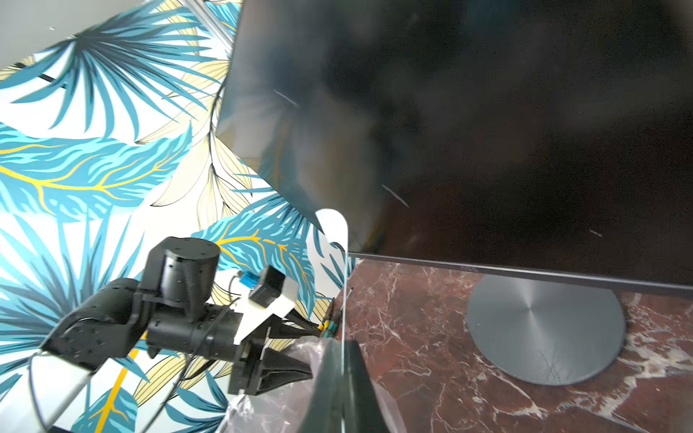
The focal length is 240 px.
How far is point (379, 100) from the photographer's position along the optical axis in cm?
19.6

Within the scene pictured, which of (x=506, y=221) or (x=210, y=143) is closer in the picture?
(x=506, y=221)

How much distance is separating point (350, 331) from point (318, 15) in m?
0.650

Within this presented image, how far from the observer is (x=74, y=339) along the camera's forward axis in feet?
0.811

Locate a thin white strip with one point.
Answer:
(343, 291)

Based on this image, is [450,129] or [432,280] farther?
[432,280]

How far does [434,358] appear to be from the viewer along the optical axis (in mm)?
455

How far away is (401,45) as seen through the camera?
0.510 feet

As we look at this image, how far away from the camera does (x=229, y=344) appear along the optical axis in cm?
29.1

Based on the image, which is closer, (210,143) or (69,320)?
(69,320)

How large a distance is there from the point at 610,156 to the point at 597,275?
127 millimetres

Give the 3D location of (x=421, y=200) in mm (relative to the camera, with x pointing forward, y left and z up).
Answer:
(263, -87, 13)

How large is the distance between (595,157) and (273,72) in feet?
0.834

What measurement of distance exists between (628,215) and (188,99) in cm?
87.1

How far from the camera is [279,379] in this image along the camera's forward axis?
29.6 centimetres

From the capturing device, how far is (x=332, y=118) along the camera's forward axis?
24.1 centimetres

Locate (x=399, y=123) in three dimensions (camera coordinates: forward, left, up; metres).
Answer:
(0.202, -0.048, 0.069)

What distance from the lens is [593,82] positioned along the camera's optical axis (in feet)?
0.392
